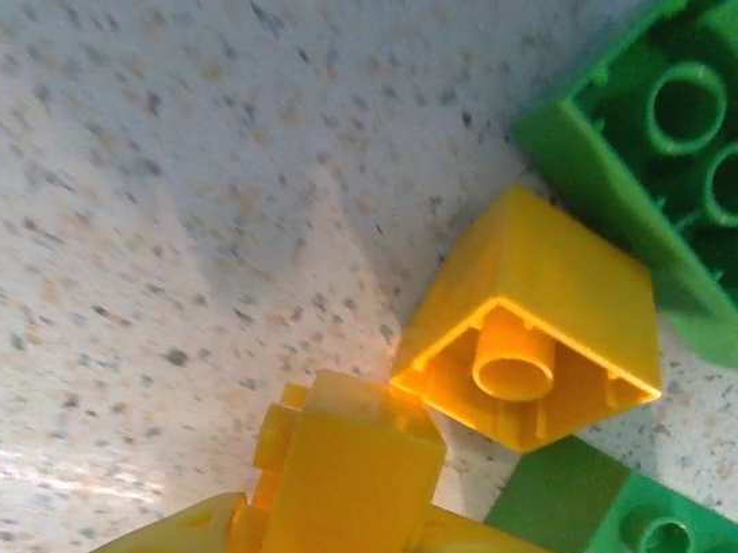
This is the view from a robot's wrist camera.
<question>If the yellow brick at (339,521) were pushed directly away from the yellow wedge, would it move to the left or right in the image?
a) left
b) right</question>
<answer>a)</answer>
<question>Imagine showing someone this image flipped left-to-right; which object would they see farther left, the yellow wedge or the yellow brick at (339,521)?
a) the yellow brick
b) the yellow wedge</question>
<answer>b)</answer>
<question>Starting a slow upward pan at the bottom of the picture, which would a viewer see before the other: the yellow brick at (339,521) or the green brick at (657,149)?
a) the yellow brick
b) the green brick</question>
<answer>a)</answer>
